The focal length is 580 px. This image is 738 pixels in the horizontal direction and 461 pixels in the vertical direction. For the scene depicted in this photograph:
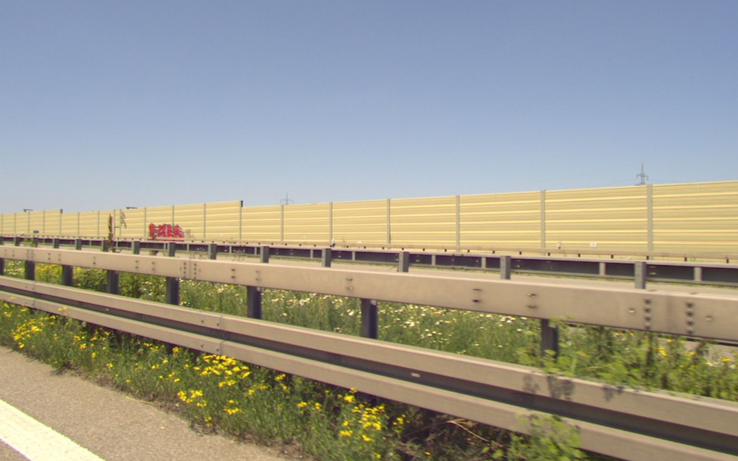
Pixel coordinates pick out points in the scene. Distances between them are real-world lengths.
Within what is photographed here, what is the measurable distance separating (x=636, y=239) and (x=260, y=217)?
26.8 meters

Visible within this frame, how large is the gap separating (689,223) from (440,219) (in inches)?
498

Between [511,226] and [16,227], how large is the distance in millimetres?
71960

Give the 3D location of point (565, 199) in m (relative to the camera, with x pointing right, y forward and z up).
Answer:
(9.57, 28.04, 1.50)

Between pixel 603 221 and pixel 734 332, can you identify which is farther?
pixel 603 221

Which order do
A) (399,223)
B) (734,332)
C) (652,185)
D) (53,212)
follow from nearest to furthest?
(734,332), (652,185), (399,223), (53,212)

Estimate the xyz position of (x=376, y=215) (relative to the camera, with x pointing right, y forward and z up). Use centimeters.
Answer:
(49, 3596, 96)

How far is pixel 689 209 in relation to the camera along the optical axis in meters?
24.5

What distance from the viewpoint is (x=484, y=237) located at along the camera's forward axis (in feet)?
101

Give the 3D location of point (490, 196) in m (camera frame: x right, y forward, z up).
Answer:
(6.48, 30.74, 1.78)

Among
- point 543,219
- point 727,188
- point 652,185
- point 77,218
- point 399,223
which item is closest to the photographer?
point 727,188

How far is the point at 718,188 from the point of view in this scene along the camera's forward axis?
2383 centimetres

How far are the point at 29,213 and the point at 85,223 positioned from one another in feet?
53.8

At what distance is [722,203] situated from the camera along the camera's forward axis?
23747 mm

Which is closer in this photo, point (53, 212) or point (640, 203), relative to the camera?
point (640, 203)

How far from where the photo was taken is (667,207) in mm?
25072

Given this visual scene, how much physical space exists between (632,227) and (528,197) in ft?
17.0

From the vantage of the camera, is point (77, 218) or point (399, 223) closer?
point (399, 223)

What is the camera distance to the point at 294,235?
40868 mm

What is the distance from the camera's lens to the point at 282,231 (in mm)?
41659

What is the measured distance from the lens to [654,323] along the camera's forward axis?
2.63m

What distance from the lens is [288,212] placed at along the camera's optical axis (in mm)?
41342

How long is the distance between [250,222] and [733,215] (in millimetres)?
31643
